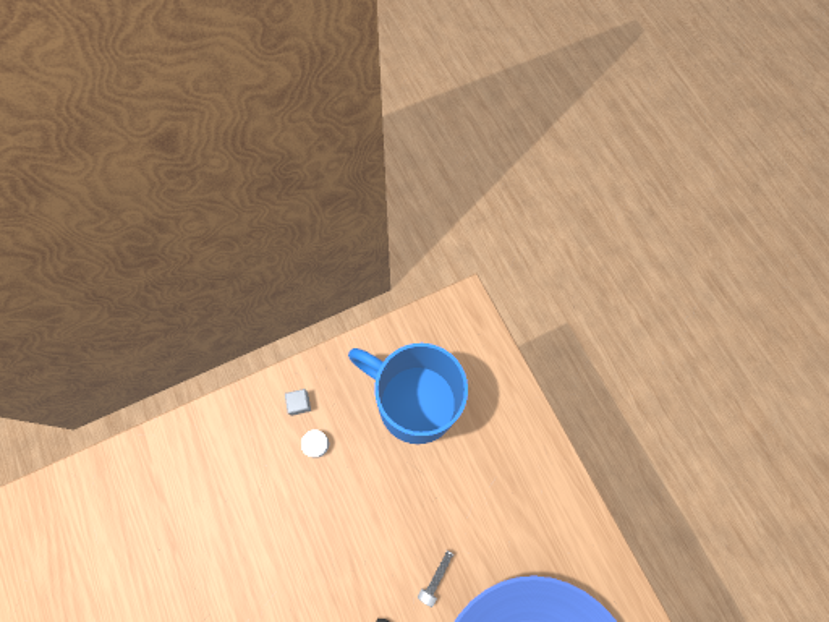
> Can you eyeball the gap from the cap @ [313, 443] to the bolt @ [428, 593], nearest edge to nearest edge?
13.9 cm.
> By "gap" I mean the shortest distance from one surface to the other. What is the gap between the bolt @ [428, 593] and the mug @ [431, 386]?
9.4 cm.
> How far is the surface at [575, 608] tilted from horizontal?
32 degrees.
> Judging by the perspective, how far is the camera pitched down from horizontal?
71 degrees.
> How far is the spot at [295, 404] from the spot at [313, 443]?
4.0 cm.
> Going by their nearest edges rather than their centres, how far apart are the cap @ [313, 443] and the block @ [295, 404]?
2.0 cm.
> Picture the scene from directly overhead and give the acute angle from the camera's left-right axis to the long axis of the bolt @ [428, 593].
60 degrees.
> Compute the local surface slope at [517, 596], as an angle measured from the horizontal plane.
32 degrees.
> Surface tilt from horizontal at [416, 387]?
0 degrees.
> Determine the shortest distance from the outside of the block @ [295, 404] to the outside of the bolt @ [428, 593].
17.7 cm.
